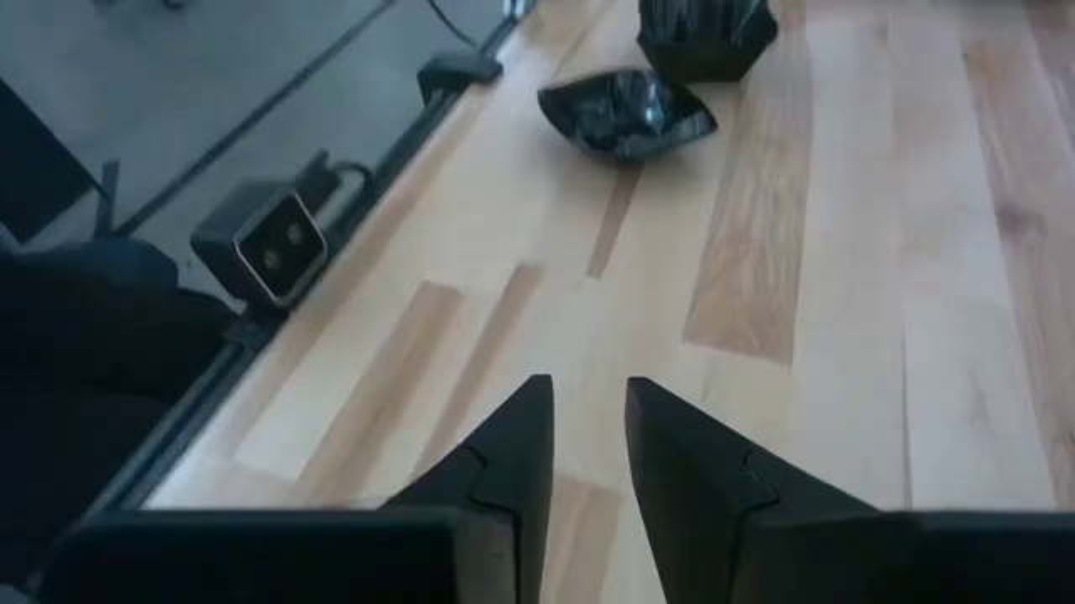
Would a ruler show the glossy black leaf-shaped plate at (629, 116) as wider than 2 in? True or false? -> True
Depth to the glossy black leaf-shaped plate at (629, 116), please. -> That's 12.7 in.
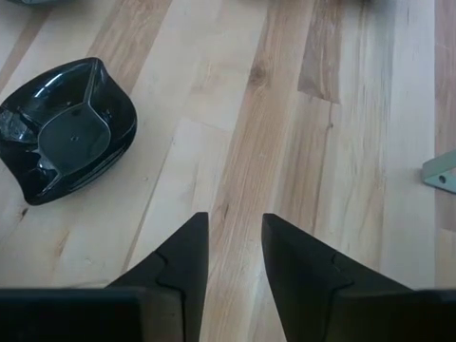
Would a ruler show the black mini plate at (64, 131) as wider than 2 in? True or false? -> True
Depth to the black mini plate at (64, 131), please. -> That's 8.7 in.
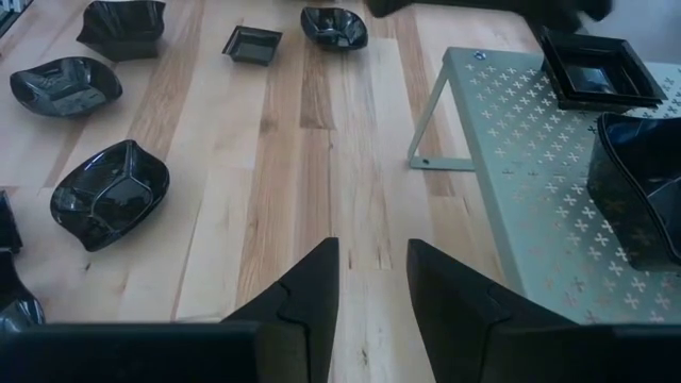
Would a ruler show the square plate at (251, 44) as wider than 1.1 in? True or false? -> True
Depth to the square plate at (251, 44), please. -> That's 17.4 in.
